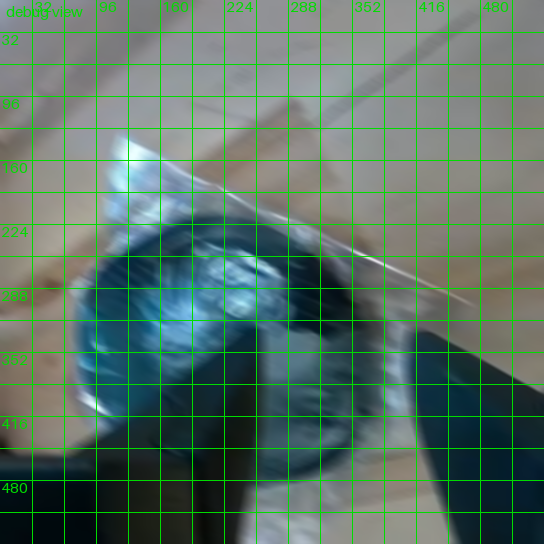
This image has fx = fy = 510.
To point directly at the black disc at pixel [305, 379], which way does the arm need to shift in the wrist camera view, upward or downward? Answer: Down
